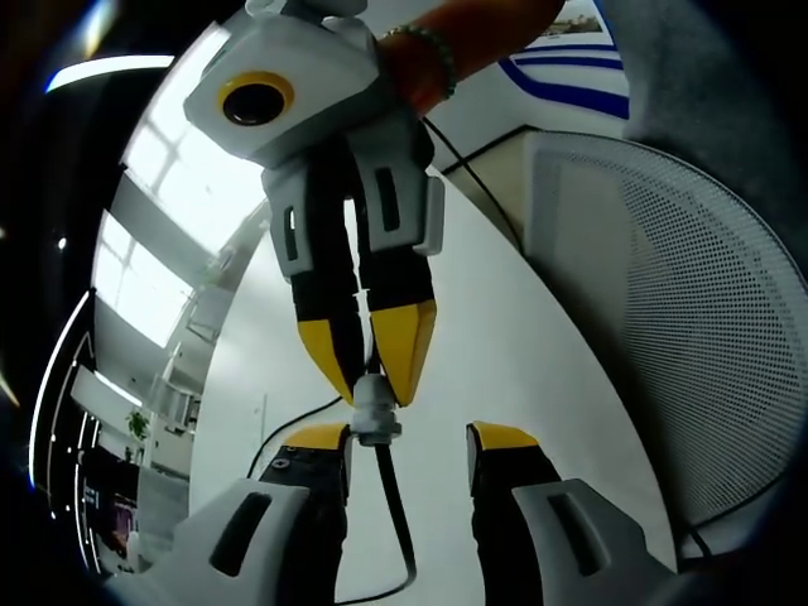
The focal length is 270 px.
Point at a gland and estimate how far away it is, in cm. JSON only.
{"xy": [374, 409], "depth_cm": 10.8}
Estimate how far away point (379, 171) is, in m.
0.097
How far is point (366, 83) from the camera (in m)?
0.069
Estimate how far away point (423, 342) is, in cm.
10.7
